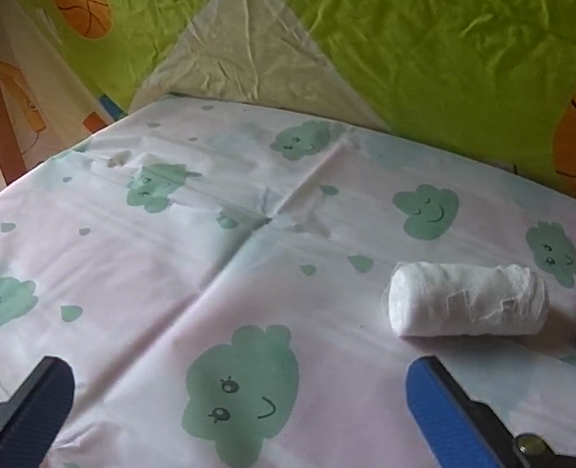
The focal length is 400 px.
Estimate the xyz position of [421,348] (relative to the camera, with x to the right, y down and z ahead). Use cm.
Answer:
(6.3, 5.2, 17.4)

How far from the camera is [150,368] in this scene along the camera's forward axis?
0.159 m

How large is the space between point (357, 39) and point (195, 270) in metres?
0.200

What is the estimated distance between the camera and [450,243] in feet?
0.772

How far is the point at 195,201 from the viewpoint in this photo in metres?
0.255

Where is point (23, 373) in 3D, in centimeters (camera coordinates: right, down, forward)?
(-12.1, 6.5, 14.7)

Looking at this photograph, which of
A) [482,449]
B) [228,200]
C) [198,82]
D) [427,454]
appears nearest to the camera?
[482,449]

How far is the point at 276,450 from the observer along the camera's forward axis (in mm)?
135

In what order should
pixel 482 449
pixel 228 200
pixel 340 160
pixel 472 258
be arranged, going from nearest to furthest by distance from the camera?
pixel 482 449 < pixel 472 258 < pixel 228 200 < pixel 340 160

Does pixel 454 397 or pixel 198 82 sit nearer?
pixel 454 397

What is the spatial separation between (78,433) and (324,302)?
12.7 centimetres

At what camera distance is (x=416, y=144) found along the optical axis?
0.318 meters

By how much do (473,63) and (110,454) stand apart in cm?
30.3

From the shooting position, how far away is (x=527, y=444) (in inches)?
2.67

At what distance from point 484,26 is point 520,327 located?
0.187 m

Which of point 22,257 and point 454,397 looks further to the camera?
point 22,257

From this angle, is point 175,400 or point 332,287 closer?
point 175,400

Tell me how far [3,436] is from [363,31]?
0.977 ft

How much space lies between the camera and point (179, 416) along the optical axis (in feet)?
0.467

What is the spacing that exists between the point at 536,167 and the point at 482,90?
0.080 meters

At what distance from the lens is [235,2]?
0.286 metres

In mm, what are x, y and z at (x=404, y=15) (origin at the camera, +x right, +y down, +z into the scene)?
(83, -149, 238)

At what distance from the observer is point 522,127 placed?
25.4 centimetres
